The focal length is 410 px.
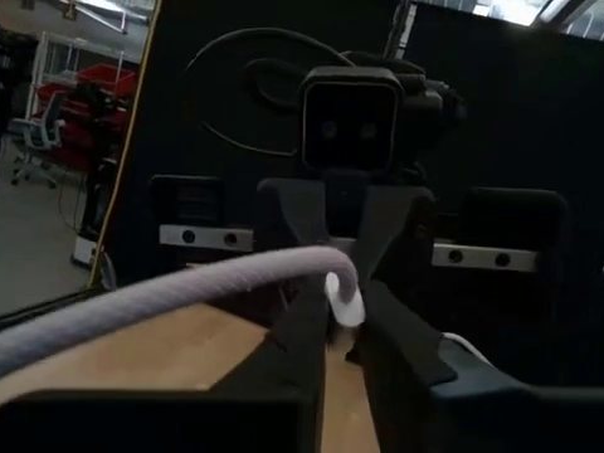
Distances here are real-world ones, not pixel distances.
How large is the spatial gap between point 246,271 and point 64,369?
1.505ft

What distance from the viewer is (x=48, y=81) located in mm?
4520

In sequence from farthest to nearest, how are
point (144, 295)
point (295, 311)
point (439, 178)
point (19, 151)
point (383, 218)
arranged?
point (19, 151) → point (439, 178) → point (383, 218) → point (295, 311) → point (144, 295)

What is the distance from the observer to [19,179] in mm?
4551

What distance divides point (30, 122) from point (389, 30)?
4.57m

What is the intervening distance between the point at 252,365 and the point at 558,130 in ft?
4.33

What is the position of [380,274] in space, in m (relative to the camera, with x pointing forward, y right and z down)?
(0.150, 0.029, 0.018)

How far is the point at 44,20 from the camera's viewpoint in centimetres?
443.8

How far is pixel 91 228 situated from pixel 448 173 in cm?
264.7

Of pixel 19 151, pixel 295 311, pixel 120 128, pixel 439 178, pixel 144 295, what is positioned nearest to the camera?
pixel 144 295

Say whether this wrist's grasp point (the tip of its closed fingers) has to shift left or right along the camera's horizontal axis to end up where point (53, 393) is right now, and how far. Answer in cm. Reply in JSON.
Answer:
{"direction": "left", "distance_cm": 3.1}

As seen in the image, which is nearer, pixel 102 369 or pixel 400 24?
pixel 102 369

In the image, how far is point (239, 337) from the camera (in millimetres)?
625

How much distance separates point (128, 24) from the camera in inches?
176.70

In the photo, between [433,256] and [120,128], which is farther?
[120,128]

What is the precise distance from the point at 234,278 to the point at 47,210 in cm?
452.0

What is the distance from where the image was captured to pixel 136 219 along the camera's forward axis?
144.3 centimetres

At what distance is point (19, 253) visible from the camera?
280.5cm

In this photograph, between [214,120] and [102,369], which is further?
[214,120]

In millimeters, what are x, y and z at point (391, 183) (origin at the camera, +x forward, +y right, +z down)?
(206, 45, -22)

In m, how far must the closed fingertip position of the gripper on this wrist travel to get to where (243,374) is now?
0.05

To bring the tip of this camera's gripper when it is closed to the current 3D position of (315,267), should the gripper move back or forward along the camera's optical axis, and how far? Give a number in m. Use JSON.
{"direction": "back", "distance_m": 0.024}

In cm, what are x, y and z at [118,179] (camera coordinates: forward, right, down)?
(146.6, -66.1, -17.0)

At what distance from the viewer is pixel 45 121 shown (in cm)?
434.5

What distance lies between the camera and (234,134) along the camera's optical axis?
125.1cm

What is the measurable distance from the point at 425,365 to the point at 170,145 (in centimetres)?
140.6

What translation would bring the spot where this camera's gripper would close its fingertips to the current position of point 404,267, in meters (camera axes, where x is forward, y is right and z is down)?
(0.048, 0.030, -0.004)
